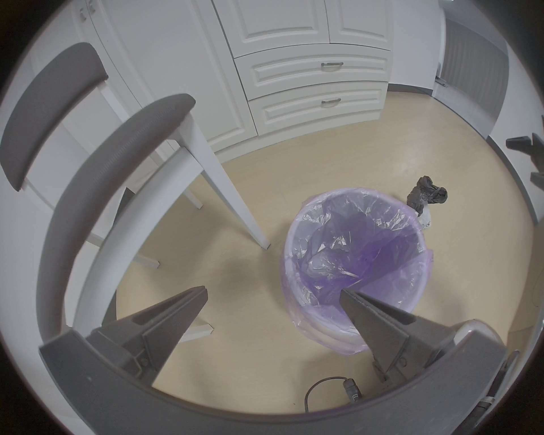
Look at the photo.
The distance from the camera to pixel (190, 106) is 4.6 inches.
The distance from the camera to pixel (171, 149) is 22.7 inches.
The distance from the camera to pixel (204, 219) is 23.3 inches.
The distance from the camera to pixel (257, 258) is 18.3 inches.
